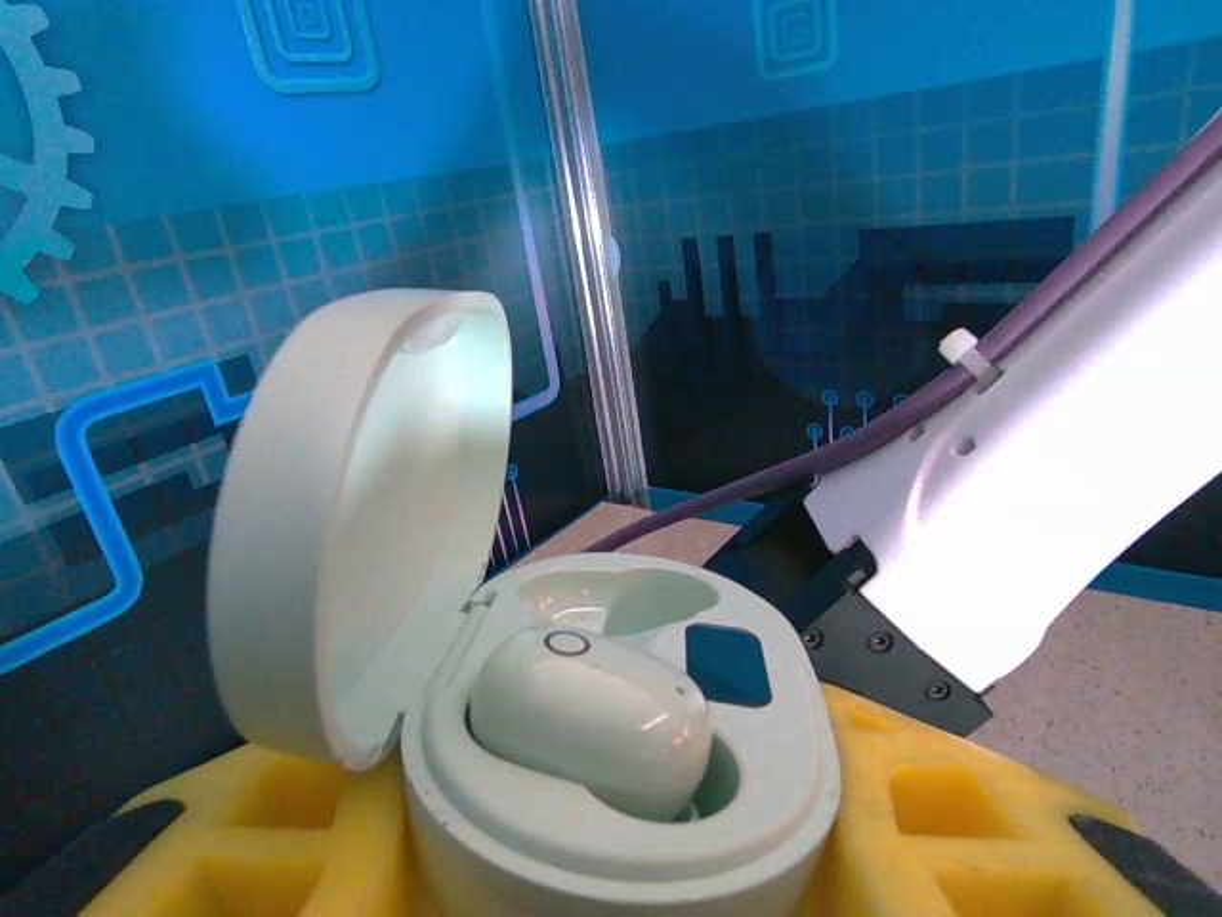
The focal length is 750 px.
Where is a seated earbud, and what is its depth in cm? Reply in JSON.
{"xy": [575, 705], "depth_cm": 5.8}
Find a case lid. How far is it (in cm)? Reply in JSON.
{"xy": [396, 392], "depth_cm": 7.6}
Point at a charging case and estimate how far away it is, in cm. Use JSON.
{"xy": [358, 619], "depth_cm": 6.6}
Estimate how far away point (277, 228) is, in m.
0.592
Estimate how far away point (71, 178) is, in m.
0.482
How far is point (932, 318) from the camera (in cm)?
67.2
